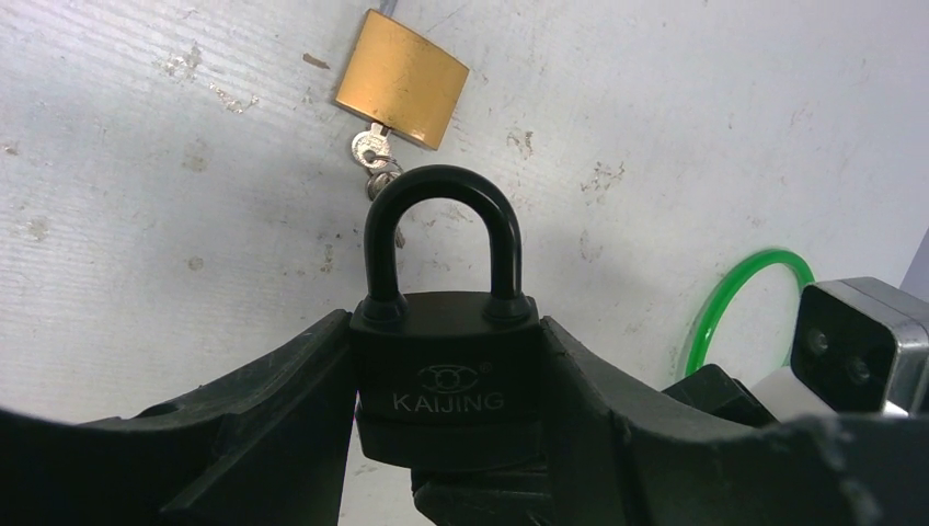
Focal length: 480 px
Prompt: Is the brass padlock at 401,87 too broad to fit between fingers with a 10 centimeters opening? Reply YES or NO.
Response: NO.

Prompt: To get the black padlock at 443,344 onto the brass padlock at 401,87, is the required image direction down or up?
Response: up

Prompt: The brass padlock at 401,87 needs to end up where the curved black shackle at 436,181 is; how far left/right, up/down and forward/back should it go by the camera's axes? (in cm) A rough figure will do.
Response: right: 2 / down: 7 / back: 11

Prompt: Looking at the gripper camera image, is the black padlock at 443,344 wider than 7 centimeters? Reply YES or NO.
Response: NO.

Prompt: Is the black padlock at 443,344 a place that the brass padlock at 401,87 reaches by moving closer to the camera or farther from the camera?
Response: closer

